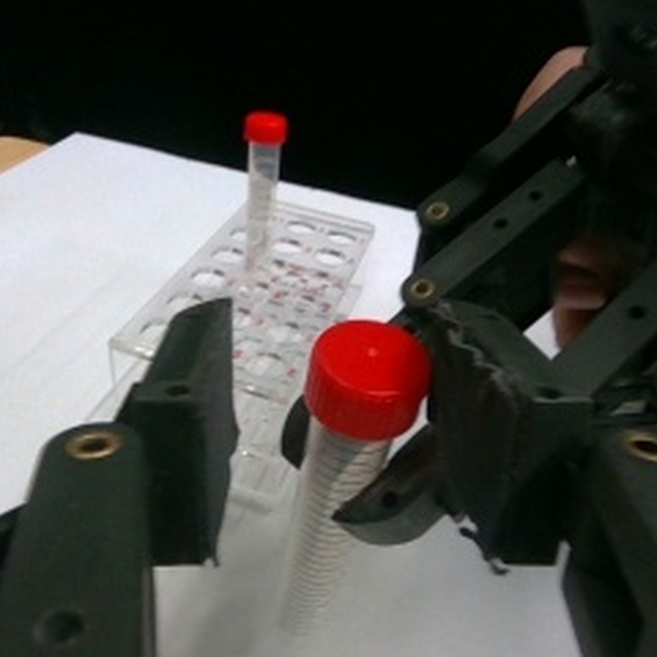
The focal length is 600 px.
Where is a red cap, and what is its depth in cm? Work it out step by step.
Location: (370, 370)
Edges: (311, 370), (426, 391)
Size in pixels = √((426 − 311)² + (391 − 370)²) = 117 px
True size ≈ 2.0 cm
Distance from the camera = focal length × true size ÷ size in pixels = 600 × 2.0 ÷ 117 = 10.3 cm
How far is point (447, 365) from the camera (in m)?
0.094
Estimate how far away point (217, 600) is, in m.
0.235
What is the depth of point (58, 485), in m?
0.064
